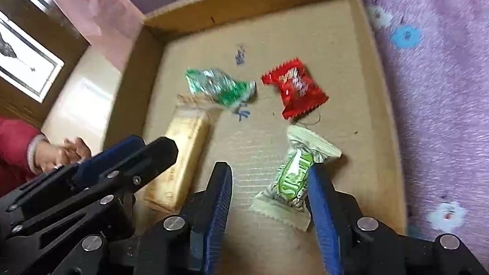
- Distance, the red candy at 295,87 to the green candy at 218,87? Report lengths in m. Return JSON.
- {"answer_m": 0.058}
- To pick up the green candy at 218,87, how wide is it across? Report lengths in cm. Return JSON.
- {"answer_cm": 2.4}
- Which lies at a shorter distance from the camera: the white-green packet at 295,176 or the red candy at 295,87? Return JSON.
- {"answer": "white-green packet"}
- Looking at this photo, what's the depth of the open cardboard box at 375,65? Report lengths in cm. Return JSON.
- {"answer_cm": 14.7}
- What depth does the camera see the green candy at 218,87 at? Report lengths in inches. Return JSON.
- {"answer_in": 7.9}
